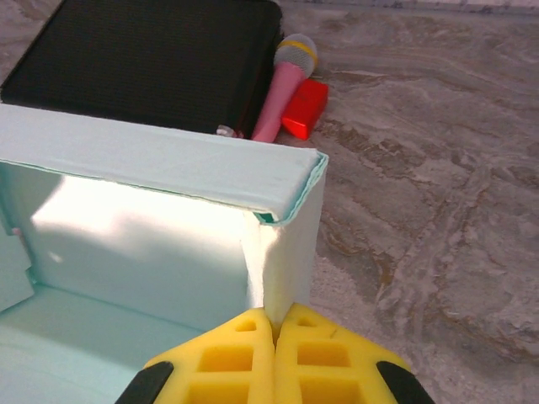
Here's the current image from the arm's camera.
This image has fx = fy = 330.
Operator: moving the gripper 20 cm forward: do the fingertips end up past the pink microphone?
[A] Yes [B] No
Robot: B
Operator: Is the straight-line separation between the red block at 305,107 and the gripper's fingertips at most 50 cm?
[A] No [B] Yes
Robot: B
Operator: Does the pink microphone lie within 2 cm of the gripper's aim line?
[A] Yes [B] No
Robot: B
